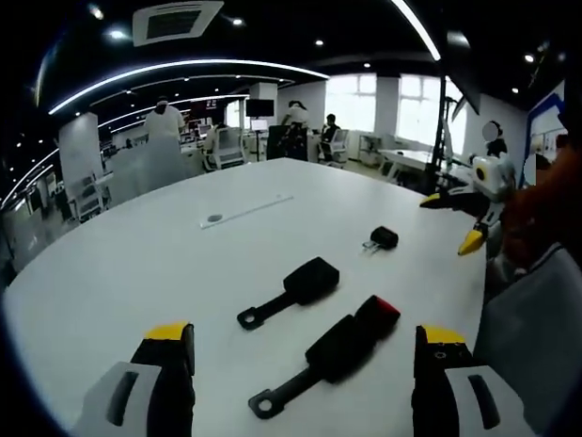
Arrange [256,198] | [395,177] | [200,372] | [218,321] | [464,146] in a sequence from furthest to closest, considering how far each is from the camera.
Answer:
[464,146], [395,177], [256,198], [218,321], [200,372]

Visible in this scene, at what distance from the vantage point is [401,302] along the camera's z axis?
24.4 cm

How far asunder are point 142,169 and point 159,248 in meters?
0.866

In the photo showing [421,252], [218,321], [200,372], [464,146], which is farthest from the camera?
[464,146]

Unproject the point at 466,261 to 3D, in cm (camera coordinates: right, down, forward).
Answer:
(38.5, 8.8, 30.3)

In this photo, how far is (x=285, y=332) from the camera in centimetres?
21.8

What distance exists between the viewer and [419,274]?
0.291 meters

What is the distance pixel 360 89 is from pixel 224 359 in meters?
5.565

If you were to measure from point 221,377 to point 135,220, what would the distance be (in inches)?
22.76

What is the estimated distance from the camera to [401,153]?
1926mm

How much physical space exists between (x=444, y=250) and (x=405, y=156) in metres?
1.825

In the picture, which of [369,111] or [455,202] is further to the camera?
[369,111]

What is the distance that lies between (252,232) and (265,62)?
5424 mm

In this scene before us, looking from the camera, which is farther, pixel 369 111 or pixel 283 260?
pixel 369 111

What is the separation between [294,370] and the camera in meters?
0.171

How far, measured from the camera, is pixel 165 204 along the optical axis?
0.612m

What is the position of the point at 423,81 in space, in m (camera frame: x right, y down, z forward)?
(2.867, -3.138, 2.912)

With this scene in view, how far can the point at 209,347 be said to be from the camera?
0.634ft

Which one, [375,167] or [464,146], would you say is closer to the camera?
[464,146]

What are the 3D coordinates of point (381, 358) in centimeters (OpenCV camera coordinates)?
(10.4, 16.2, 17.2)

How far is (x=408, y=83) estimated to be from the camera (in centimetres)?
319.8

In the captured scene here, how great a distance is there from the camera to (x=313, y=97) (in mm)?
5205

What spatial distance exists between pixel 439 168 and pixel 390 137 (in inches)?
90.82
